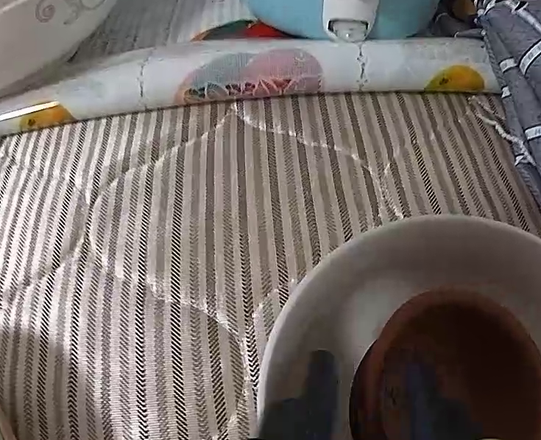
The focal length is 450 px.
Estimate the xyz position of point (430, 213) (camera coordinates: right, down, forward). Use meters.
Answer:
(0.078, -0.004, 0.214)

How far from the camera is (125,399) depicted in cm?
16.7

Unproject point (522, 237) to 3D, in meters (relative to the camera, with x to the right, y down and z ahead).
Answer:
(0.082, 0.005, 0.132)

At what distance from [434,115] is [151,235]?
174 millimetres

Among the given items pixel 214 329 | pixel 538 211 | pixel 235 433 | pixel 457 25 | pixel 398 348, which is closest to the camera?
pixel 398 348

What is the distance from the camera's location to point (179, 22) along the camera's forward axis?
31.4 cm

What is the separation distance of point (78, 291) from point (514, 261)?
0.182 metres

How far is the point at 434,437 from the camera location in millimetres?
77

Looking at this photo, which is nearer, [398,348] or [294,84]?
[398,348]

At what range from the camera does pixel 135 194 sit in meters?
0.224

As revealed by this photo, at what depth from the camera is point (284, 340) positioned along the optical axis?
0.124 m

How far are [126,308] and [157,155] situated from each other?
3.42 inches

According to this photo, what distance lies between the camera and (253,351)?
0.177 metres

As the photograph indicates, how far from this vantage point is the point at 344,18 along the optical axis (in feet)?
0.829

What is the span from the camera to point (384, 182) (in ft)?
0.739

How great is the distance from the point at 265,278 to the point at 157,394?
0.068 metres

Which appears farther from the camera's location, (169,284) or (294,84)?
(294,84)

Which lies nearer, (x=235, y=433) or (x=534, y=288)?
(x=534, y=288)

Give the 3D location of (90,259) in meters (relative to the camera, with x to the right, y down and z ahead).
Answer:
(-0.087, 0.017, 0.205)

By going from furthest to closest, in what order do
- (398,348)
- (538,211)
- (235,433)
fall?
1. (538,211)
2. (235,433)
3. (398,348)

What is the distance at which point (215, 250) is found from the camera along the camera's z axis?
0.672ft

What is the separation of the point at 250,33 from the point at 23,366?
0.812ft

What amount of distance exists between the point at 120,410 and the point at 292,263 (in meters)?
0.098
